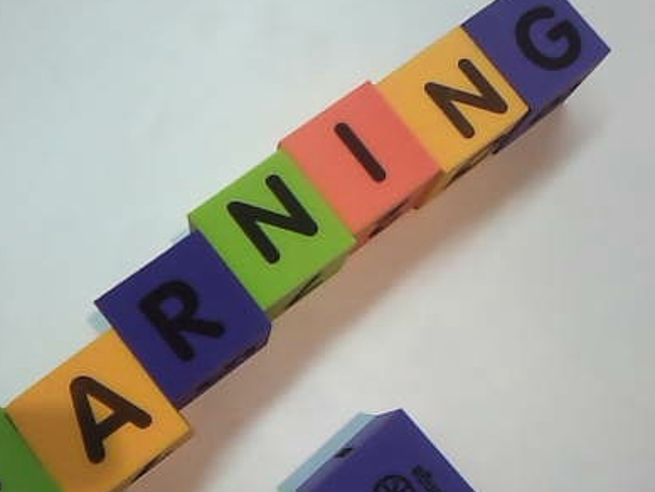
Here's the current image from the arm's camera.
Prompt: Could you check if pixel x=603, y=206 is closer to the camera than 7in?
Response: No

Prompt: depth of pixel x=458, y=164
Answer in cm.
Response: Its depth is about 33.4cm.

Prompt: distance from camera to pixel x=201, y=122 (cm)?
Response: Looks like 37.7cm.

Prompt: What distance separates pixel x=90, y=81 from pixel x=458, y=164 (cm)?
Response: That's roughly 18.1cm.

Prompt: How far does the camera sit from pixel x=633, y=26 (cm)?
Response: I'd estimate 42.2cm.

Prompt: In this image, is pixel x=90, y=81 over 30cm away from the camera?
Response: Yes

